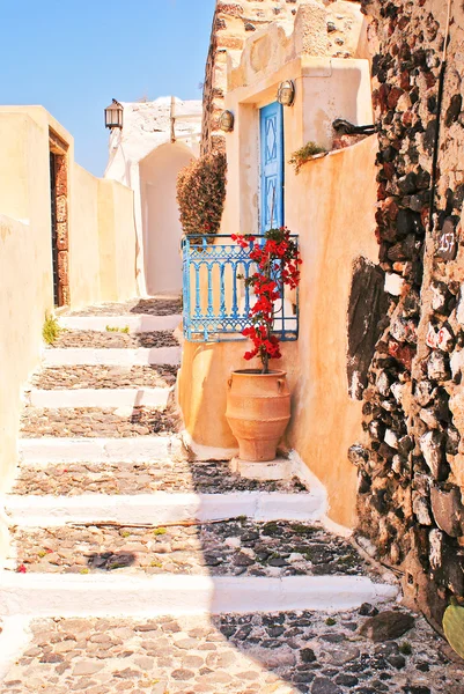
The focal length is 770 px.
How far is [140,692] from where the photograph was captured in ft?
12.4

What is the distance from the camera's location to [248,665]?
4.01 meters

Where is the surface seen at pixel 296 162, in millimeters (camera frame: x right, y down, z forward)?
(579, -1650, 6902)

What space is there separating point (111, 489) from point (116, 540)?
0.78m

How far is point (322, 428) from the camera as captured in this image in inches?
240

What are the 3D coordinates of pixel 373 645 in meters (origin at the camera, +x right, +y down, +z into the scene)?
(0.75, 1.59, 4.11)

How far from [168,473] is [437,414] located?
3.21m

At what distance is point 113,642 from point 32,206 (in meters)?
5.74

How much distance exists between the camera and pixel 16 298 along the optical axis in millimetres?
7516

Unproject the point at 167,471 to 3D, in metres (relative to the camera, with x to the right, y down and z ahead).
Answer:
(-0.56, 1.07, 6.66)

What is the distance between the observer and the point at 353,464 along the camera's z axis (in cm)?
530

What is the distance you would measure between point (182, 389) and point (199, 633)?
129 inches

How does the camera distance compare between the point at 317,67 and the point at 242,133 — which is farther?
the point at 242,133

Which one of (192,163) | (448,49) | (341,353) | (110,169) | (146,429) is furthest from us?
(110,169)

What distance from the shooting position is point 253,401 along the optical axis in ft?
21.4

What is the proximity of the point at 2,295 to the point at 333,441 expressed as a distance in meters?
3.18

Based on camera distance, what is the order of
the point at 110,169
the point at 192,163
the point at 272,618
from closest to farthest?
the point at 272,618
the point at 192,163
the point at 110,169

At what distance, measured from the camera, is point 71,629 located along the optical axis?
14.6 ft

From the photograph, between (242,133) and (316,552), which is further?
(242,133)

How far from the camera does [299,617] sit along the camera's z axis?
14.9 ft

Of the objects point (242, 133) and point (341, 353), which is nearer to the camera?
point (341, 353)

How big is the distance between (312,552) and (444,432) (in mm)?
1730

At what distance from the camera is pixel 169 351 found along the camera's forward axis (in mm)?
8641
